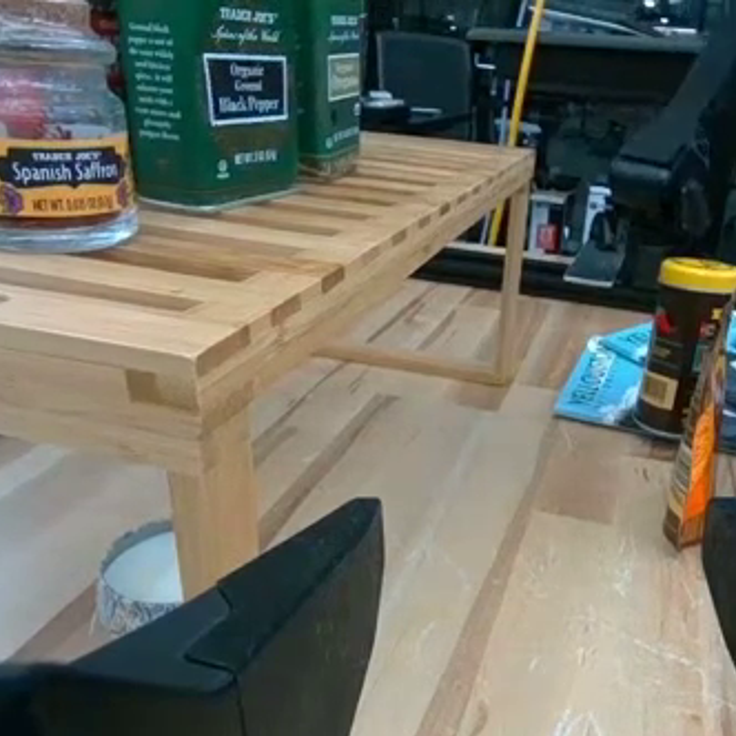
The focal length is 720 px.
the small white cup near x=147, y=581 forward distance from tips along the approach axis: 155 mm
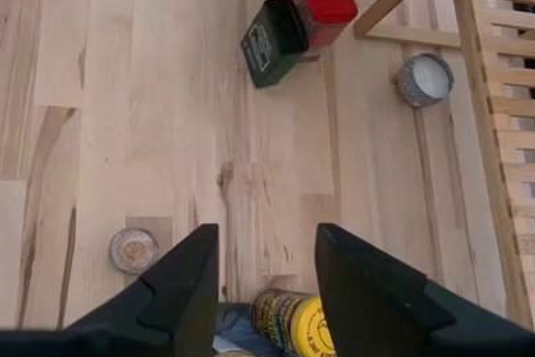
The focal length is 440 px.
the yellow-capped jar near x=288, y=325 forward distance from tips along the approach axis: 169 mm
